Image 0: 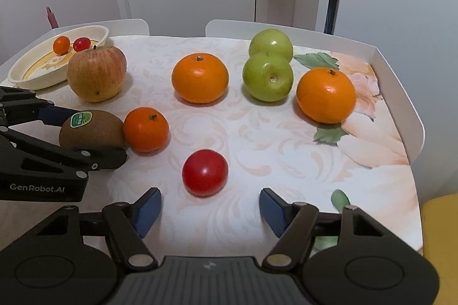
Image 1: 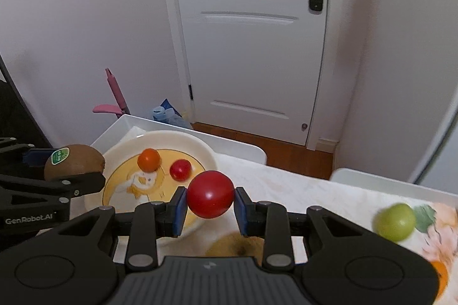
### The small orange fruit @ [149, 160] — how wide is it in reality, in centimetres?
3.8 cm

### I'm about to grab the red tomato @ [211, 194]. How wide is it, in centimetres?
3.0 cm

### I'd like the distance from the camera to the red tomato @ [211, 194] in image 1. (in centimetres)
13.0 cm

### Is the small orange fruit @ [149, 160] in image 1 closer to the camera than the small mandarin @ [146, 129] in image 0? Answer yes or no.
No

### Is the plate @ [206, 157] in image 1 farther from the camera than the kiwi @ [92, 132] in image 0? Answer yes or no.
Yes

